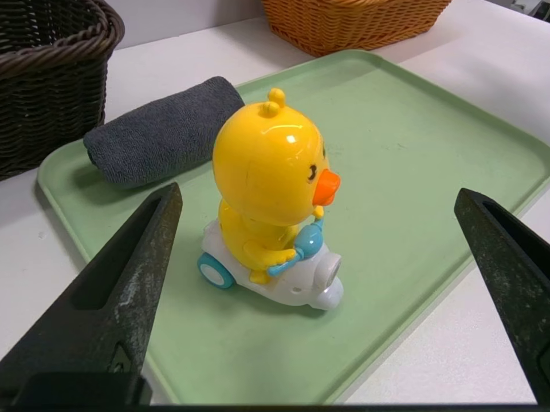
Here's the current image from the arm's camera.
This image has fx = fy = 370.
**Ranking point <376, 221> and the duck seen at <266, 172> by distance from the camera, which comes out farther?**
point <376, 221>

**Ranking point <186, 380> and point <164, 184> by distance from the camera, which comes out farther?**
point <164, 184>

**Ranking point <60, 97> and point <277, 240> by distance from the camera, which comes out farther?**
point <60, 97>

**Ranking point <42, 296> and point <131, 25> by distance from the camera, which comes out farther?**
point <131, 25>

